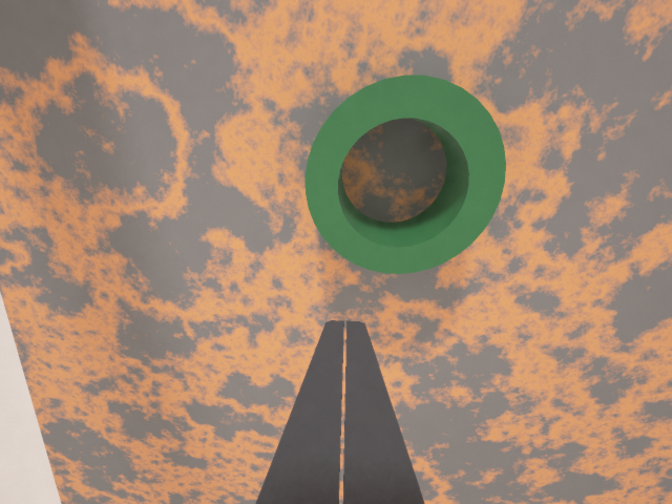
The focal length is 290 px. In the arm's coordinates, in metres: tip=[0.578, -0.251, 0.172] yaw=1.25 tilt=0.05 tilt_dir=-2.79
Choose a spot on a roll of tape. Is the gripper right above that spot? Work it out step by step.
Roll of tape: pixel (458, 192)
Spot straight below the gripper: (353, 202)
Error right in the picture ~ 0.067 m
Error up in the picture ~ 0.017 m
Picture right, in the arm's axes = (cos(yaw), sin(yaw)) = (cos(1.25), sin(1.25)) = (0.315, 0.949)
Picture up, in the arm's axes = (-sin(yaw), cos(yaw)) = (-0.949, 0.315)
Move = error right * picture right + error up * picture up = 0.067 * (0.315, 0.949) + 0.017 * (-0.949, 0.315) = (0.005, 0.069) m
New position = tip + move = (0.578, -0.251) + (0.005, 0.069) = (0.583, -0.182) m
Distance to move = sqrt(0.005**2 + 0.069**2) = 0.069 m
Lined up (within 0.02 m)? 0.069 >= 0.02, so no
